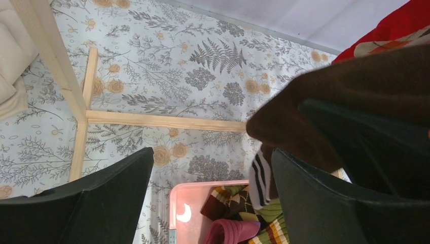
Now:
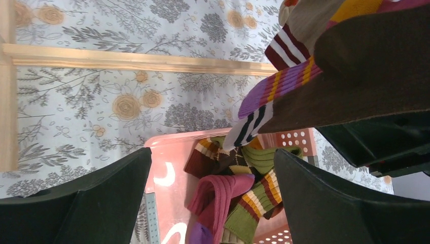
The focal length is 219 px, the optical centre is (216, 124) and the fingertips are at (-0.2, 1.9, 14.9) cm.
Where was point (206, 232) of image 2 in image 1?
out of view
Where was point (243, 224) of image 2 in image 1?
out of view
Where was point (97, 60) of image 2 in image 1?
[143, 121]
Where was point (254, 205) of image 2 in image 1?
out of view
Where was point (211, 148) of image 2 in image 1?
[225, 195]
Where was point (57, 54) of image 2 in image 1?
[116, 115]
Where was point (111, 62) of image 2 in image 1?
[152, 122]
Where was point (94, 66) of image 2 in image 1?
[139, 124]
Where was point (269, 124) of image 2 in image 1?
[272, 179]
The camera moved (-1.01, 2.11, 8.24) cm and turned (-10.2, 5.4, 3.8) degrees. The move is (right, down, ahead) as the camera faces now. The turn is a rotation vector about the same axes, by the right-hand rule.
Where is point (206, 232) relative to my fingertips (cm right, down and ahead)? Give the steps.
Match in image 1: out of view, so can't triangulate
Depth by eye: about 31.7 cm
Right of the camera: about -1.4 cm
Down from the camera: about 15.8 cm
Offset = (right, down, depth) - fingertips = (-1.4, 15.8, 31.7) - (-0.2, 1.9, 14.9) = (-1.2, 13.9, 16.8) cm
Would closing now pinch that exact spot? no
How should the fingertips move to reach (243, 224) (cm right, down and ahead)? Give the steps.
Match in image 1: out of view, so can't triangulate
Depth by eye: about 34.6 cm
Right of the camera = (x - centre x) * depth / focal length = (243 - 216) * 34.6 / 219 = 4.3 cm
Down from the camera = (y - centre y) * depth / focal length = (224 - 124) * 34.6 / 219 = 15.8 cm
Offset = (right, down, depth) - fingertips = (4.3, 15.8, 34.6) - (-0.2, 1.9, 14.9) = (4.5, 13.9, 19.7) cm
Would closing now pinch that exact spot? no
